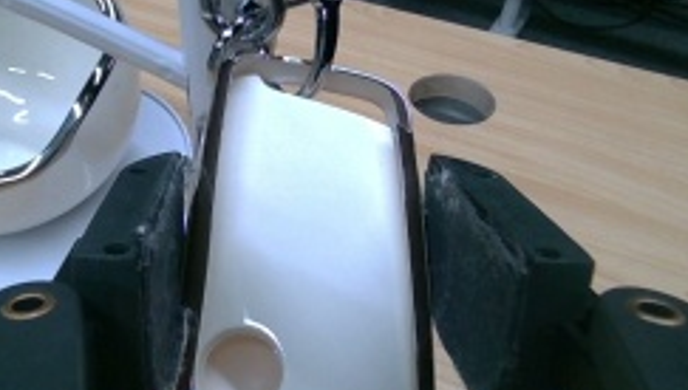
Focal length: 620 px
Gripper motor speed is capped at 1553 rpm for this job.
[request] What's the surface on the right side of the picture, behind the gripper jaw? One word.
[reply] table
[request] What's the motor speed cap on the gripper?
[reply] The gripper motor is capped at 1553 rpm.
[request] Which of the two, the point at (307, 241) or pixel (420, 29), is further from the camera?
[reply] Pixel (420, 29).
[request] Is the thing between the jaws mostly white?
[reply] yes, mostly white
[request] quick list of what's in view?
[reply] white case-like object with dark edges, metal hooks or rings, white rounded item with shiny rim, wooden table, black gripper jaws
